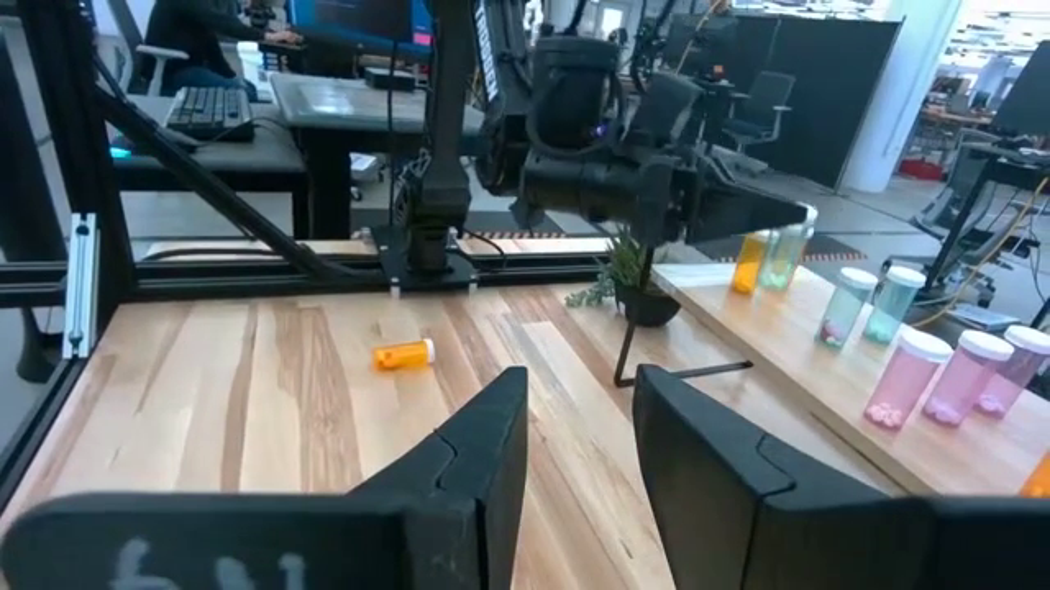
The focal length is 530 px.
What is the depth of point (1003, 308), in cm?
337.9
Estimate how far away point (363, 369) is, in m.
0.563
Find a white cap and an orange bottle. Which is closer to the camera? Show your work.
White cap: pixel (990, 346), depth ~ 32.5 cm
Orange bottle: pixel (402, 354), depth ~ 57.1 cm
Depths: 32.5 < 57.1
Closer to the camera: white cap
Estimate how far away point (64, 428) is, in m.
0.435
